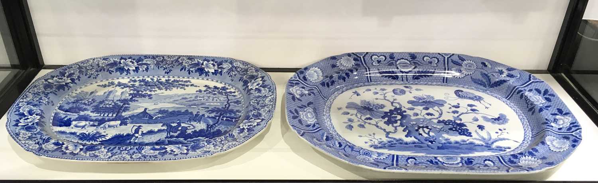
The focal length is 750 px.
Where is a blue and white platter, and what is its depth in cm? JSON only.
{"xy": [431, 114], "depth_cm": 124.7}
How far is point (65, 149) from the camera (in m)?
1.10
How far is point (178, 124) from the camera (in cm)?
120.5
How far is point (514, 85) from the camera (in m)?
1.30
